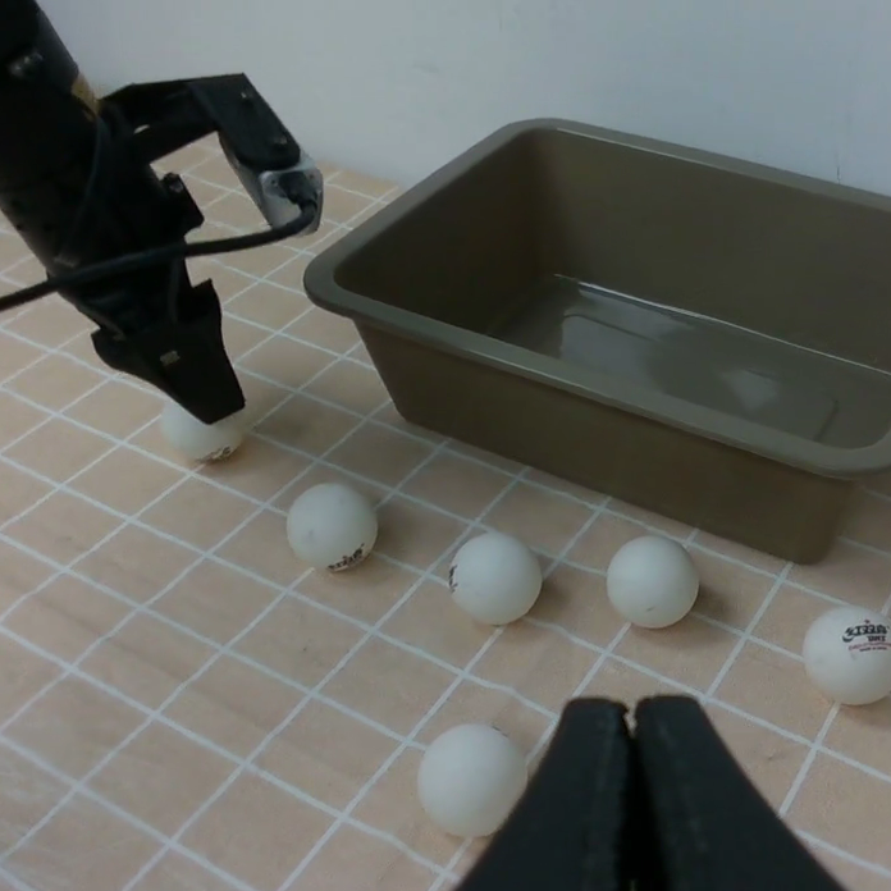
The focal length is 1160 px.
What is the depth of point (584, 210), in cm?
70.1
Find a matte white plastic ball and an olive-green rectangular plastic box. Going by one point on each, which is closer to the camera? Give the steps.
Matte white plastic ball: pixel (652, 584), depth ≈ 48.7 cm
Olive-green rectangular plastic box: pixel (680, 321), depth ≈ 69.2 cm
Depths: 48.7 < 69.2
Answer: matte white plastic ball
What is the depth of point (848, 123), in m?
0.618
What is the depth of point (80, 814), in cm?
44.0
